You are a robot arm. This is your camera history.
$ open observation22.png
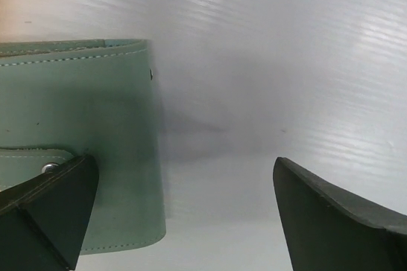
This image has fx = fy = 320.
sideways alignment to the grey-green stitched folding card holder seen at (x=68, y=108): 5 centimeters to the left.
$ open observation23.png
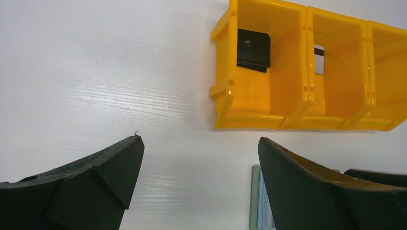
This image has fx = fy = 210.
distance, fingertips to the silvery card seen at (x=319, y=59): 35 centimeters.
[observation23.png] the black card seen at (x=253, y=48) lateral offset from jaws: 8 centimeters to the right.
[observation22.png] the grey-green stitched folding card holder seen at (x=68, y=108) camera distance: 14 centimeters.
